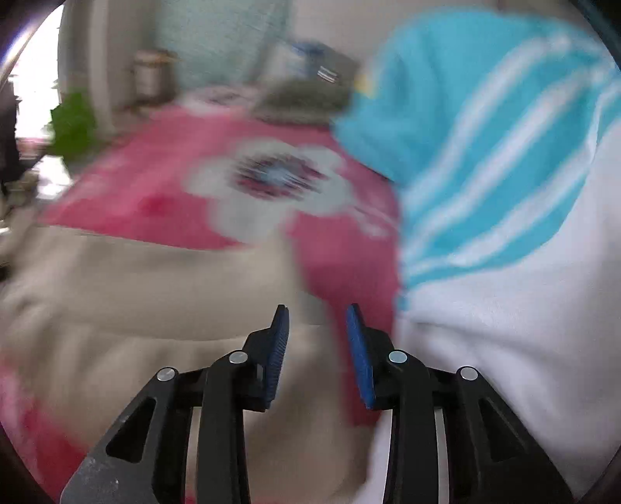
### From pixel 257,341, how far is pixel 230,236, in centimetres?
Estimated: 18.0 cm.

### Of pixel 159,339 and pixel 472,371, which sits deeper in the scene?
Pixel 159,339 is the more distant one.

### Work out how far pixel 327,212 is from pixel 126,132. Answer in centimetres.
It's about 52.9 cm.

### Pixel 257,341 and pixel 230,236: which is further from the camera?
Pixel 230,236 lies farther out.

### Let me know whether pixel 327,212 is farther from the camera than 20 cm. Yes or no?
Yes

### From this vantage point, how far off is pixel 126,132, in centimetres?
38.1 cm, roughly.

